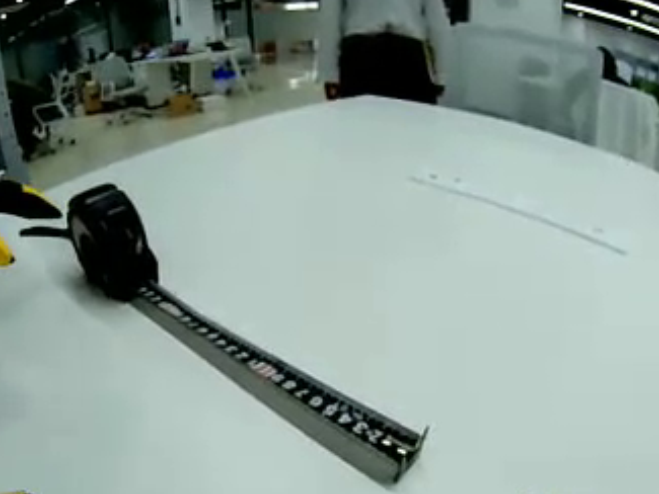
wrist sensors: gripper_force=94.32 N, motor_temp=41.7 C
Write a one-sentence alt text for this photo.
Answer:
A black tape measure lies partly extended, with someone standing in the background.
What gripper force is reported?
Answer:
The reported gripper force is 94.32 N.
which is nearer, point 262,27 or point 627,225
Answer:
point 627,225
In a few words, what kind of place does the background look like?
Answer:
An indoor office or workspace
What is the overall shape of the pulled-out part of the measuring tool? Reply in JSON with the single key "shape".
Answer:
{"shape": "long, straight, narrow strip"}
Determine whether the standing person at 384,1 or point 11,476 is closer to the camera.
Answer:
point 11,476
